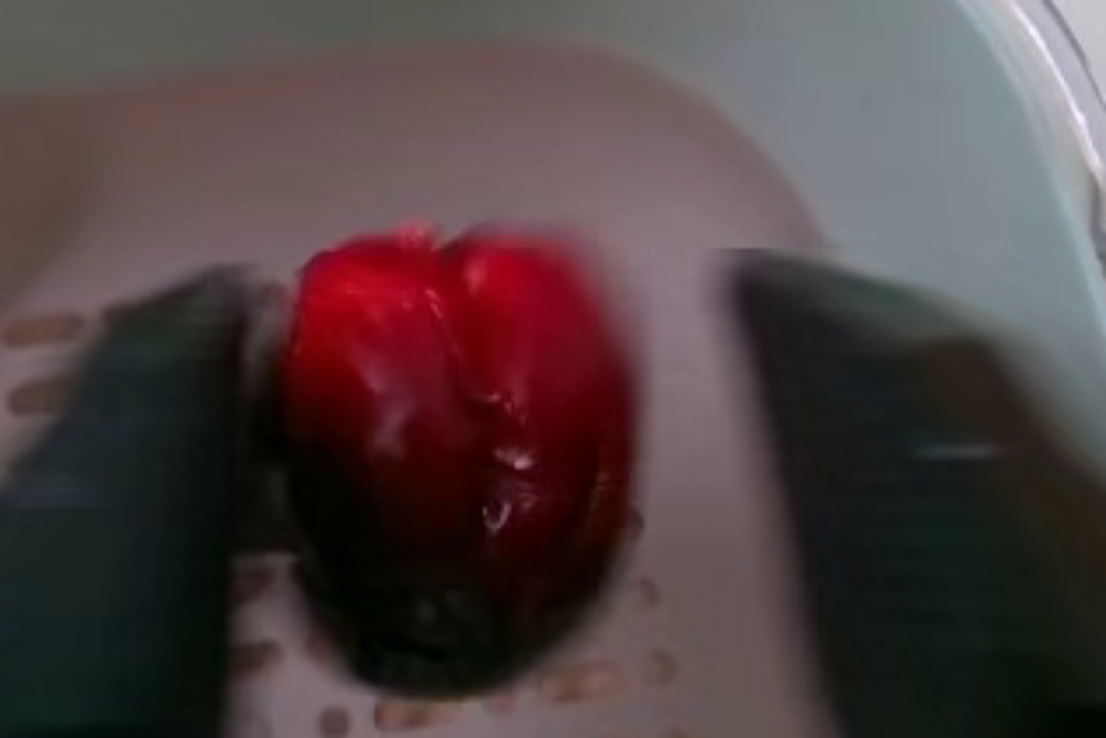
Question: 1 cm wide hole, the loose cherry located at (x=456, y=442) pass or not
Return a boolean.
Answer: false

Question: camera to the loose cherry located at (x=456, y=442) distance pls
Answer: Approximately 8.2 cm.

